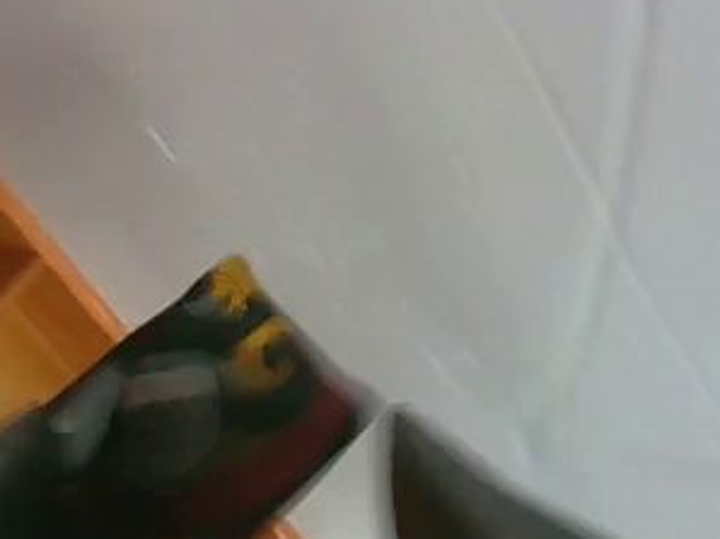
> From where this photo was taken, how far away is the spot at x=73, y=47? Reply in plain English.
In this image, the depth of the spot at x=73, y=47 is roughly 9.2 inches.
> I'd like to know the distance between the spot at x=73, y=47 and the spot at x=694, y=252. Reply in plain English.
Measured point to point, the spot at x=73, y=47 and the spot at x=694, y=252 are 6.0 inches apart.
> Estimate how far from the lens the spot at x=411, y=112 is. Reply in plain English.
The camera sees the spot at x=411, y=112 at a depth of 7.9 inches.
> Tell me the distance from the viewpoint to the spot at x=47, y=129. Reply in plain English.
In this image, the depth of the spot at x=47, y=129 is roughly 10.4 inches.
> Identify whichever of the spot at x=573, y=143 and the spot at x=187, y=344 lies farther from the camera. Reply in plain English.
When the spot at x=573, y=143 and the spot at x=187, y=344 are compared by camera distance, the farther is the spot at x=573, y=143.
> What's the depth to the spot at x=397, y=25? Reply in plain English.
In this image, the depth of the spot at x=397, y=25 is roughly 7.3 inches.
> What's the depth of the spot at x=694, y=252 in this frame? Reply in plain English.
The range from the camera to the spot at x=694, y=252 is 7.6 inches.
